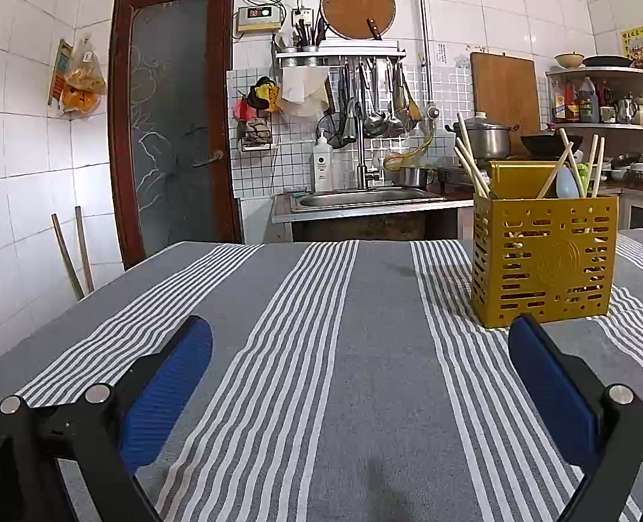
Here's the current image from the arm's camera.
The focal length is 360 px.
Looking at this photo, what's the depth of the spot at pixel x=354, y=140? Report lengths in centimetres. Maybe 148.4 cm.
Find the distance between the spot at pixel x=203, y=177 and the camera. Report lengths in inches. That's 61.9 in.
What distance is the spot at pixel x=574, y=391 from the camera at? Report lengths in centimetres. I'd say 6.7 cm.
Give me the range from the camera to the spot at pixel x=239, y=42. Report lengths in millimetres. Maybe 1397 mm.
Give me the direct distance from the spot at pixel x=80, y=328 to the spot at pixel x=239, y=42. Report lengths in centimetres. Approximately 149.2 cm.
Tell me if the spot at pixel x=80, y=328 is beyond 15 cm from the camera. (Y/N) Y.
